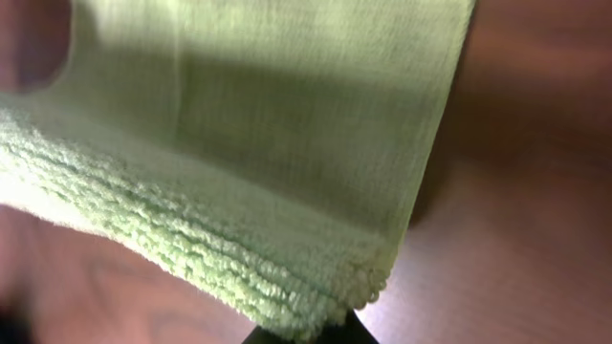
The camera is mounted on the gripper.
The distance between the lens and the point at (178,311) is 0.23 m.
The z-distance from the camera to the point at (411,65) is 0.13 m.
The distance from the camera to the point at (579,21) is 0.11 m.
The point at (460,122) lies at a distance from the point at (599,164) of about 0.05 m.
